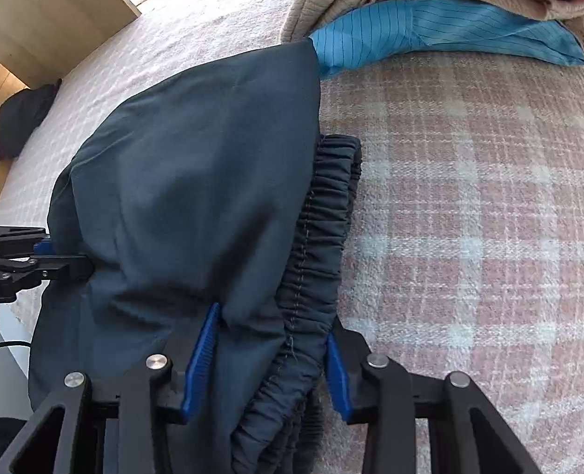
Prompt: Is the spot at pixel 369,411 or is the checked blanket near 474,202 the farther one from the camera?
Response: The more distant is the checked blanket near 474,202.

Prompt: Does the spot at pixel 207,449 lie farther from the camera than the spot at pixel 177,9? Reply YES or NO.
Response: NO

Prompt: Estimate the camera's range to the dark blue garment near 190,183.
Response: 4.3 inches, roughly.

Prompt: What's the distance to the spot at pixel 136,166 from the camera position?
Response: 4.9 inches or so.

Prompt: In this picture, how far from the camera is the spot at pixel 377,40?
Response: The depth is 4.7 inches.

Prompt: need distance the checked blanket near 474,202 to the dark blue garment near 190,183
Response: 5.0 inches or so.

Prompt: Depth to the spot at pixel 480,303, please.
Response: It's roughly 4.0 inches from the lens.

Prompt: What's the camera's distance to the spot at pixel 310,70?
Response: I'd estimate 4.4 inches.

